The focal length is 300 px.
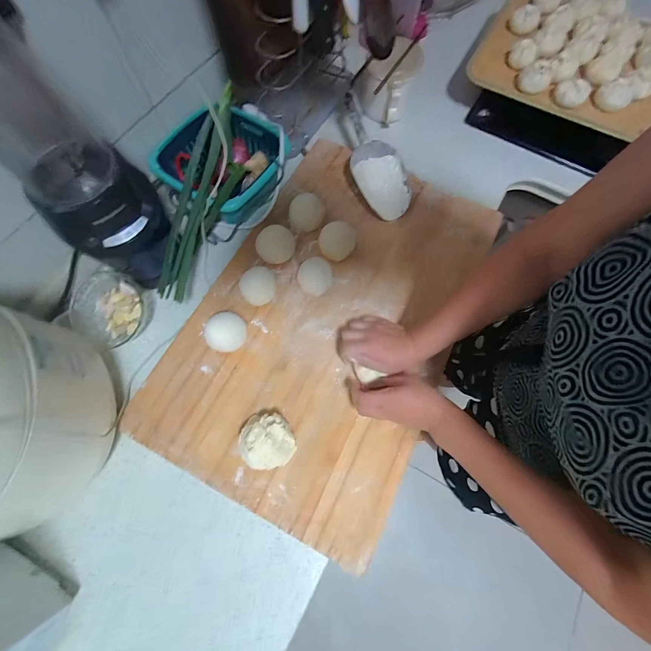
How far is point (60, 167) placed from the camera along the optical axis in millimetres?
341

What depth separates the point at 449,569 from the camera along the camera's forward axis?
3.684 ft

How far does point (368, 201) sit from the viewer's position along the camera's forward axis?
1.920 feet

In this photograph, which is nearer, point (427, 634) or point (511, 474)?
point (511, 474)

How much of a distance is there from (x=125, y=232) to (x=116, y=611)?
49.5 centimetres

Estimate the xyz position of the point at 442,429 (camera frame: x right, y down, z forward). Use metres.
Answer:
(0.143, 0.127, 0.367)

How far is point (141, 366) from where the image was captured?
484 millimetres

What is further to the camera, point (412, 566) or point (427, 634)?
point (412, 566)

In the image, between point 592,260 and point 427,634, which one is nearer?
point 592,260

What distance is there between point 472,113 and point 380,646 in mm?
1567

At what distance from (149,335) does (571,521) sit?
0.587 meters

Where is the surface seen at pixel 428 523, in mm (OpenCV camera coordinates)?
(420, 807, 1232)

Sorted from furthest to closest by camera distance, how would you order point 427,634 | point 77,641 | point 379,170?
point 427,634, point 379,170, point 77,641

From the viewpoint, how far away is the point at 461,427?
0.355m

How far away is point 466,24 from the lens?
0.949 meters

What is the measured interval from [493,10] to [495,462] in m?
1.350

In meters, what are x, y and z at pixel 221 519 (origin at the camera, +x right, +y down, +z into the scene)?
(-0.148, 0.276, 0.430)

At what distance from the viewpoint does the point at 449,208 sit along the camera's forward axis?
1.953ft

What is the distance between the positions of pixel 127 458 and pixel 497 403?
0.535 m

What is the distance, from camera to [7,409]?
0.278m

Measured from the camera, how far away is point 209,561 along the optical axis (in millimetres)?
416

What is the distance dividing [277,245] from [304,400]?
266 mm

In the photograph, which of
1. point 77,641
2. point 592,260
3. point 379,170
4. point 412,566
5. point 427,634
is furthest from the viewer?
point 412,566
